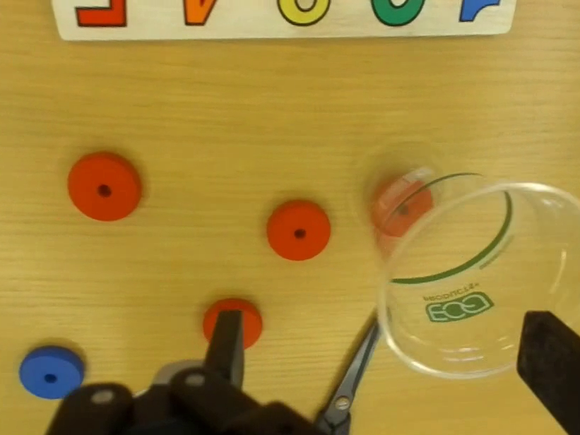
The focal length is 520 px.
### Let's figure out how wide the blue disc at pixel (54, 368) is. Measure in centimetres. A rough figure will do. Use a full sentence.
A grasp on the blue disc at pixel (54, 368) requires a jaw opening of about 4 cm.

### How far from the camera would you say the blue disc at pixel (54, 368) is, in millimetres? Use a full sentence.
From the viewpoint of this photo, the blue disc at pixel (54, 368) is 326 mm away.

